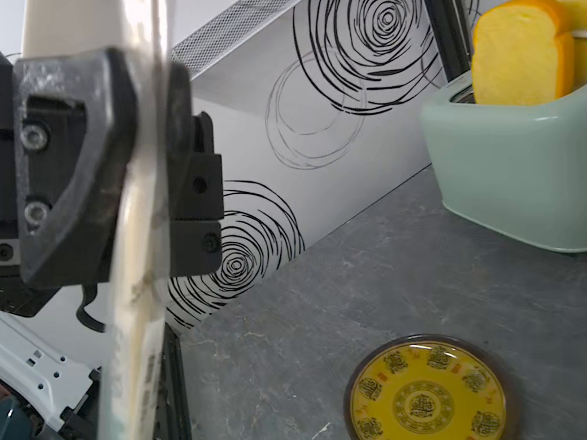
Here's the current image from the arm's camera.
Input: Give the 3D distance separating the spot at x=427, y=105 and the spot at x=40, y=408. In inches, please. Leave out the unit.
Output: 22.7
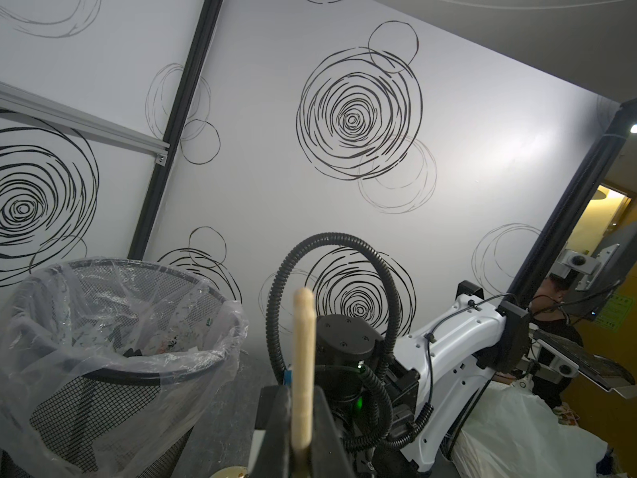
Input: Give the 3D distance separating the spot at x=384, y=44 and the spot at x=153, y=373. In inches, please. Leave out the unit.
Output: 32.0
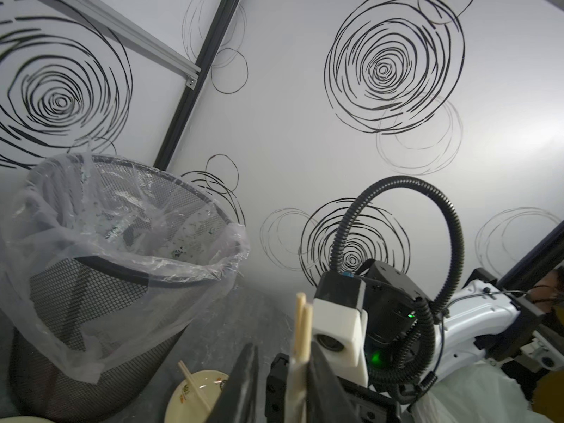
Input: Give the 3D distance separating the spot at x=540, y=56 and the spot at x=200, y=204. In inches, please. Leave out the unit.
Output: 31.6
